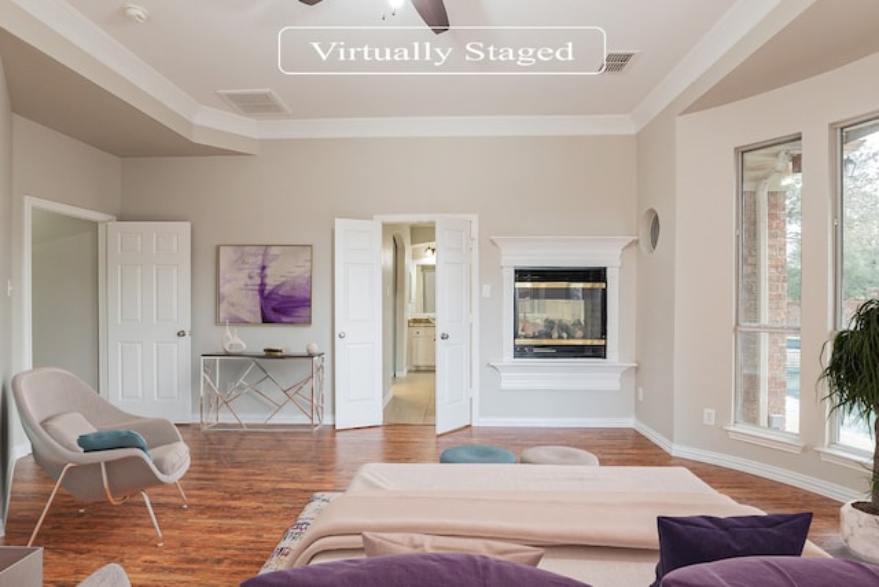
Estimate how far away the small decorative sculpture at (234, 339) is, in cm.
492.2
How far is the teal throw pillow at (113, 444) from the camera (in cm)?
263.3
